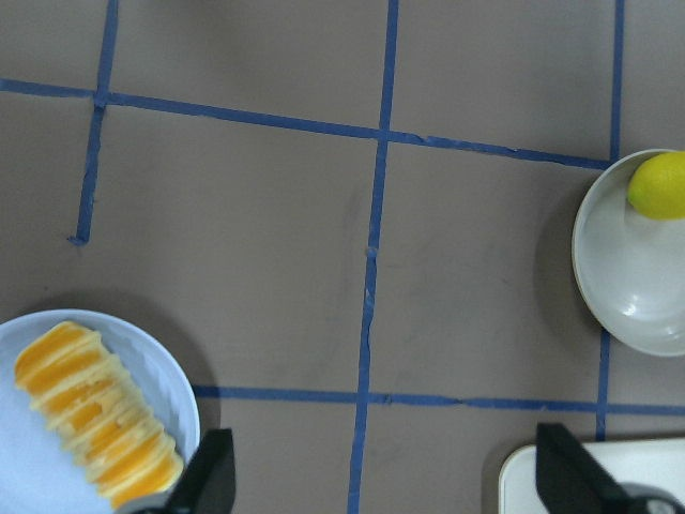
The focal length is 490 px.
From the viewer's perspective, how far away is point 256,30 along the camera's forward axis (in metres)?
0.437

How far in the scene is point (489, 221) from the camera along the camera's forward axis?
46.6 centimetres

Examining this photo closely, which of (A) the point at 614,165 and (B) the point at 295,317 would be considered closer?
(B) the point at 295,317

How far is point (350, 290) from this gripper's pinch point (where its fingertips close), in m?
0.283

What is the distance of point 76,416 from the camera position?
1.182ft

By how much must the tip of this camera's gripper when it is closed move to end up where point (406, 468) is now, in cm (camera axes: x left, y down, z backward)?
(-4.1, 13.3, -28.4)

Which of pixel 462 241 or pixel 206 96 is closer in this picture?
pixel 206 96

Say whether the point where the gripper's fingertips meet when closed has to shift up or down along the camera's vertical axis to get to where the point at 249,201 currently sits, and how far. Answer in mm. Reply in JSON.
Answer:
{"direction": "up", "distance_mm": 105}

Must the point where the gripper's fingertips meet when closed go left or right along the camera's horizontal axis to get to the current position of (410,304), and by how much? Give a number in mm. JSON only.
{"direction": "right", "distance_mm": 45}

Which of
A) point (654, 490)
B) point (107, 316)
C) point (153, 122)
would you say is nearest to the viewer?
point (107, 316)

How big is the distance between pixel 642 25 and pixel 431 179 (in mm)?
282

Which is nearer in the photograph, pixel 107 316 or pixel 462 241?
pixel 107 316

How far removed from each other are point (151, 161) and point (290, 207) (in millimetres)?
123

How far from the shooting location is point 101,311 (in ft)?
1.344

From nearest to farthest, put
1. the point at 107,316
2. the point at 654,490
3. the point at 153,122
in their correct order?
the point at 107,316 < the point at 153,122 < the point at 654,490

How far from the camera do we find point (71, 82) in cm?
41.0

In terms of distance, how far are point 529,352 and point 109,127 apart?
0.424m

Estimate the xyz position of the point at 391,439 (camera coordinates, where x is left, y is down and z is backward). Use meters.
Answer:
(-0.038, 0.166, -0.442)

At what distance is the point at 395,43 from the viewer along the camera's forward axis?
0.458 metres

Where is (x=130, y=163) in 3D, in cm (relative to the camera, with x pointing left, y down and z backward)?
(18.4, -7.6, -41.5)

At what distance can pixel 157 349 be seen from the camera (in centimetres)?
39.7

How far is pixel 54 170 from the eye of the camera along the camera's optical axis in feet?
1.329

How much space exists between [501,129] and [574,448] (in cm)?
39.3

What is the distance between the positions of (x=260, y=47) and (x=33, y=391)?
1.085ft

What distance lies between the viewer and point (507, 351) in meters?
0.464

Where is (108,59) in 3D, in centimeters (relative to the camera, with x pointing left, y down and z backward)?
(20.2, -16.4, -41.5)

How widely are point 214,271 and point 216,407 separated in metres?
0.116
